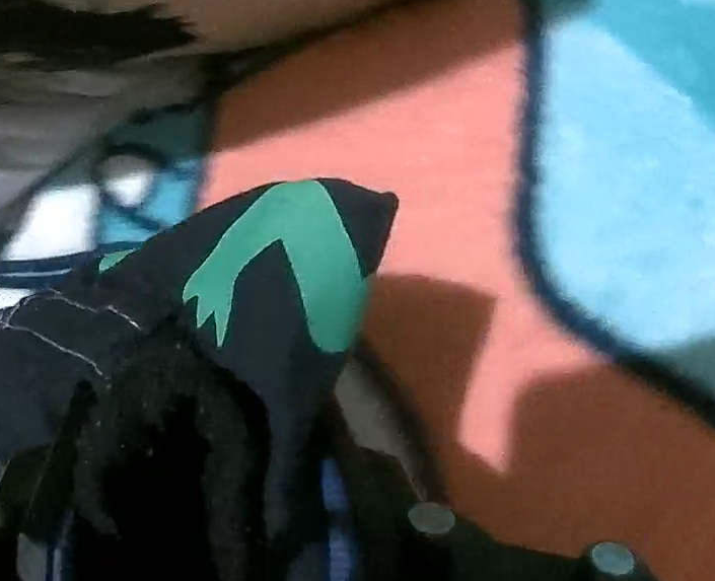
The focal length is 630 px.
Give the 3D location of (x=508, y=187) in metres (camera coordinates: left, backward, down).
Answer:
(-0.047, -0.186, -0.030)

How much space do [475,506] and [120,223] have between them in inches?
7.47

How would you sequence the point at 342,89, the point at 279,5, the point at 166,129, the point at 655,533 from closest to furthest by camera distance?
the point at 655,533
the point at 279,5
the point at 342,89
the point at 166,129

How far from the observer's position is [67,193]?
286mm

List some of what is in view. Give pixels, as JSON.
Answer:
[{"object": "pants", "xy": [246, 305]}]

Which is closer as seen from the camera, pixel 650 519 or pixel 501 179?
pixel 650 519

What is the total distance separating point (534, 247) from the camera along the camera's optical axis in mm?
179

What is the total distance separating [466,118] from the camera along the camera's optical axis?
19.8cm

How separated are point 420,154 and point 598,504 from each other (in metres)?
0.121

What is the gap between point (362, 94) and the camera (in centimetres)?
22.0

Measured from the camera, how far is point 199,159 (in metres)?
0.248

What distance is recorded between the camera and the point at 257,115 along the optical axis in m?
0.240

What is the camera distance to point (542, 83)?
0.188m

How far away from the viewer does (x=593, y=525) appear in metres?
0.151

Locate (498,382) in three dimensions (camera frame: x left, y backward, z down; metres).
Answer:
(-0.041, -0.174, 0.026)

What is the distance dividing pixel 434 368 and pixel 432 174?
0.061 metres

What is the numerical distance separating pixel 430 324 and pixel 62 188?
20.9cm

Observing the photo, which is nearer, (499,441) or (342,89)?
(499,441)
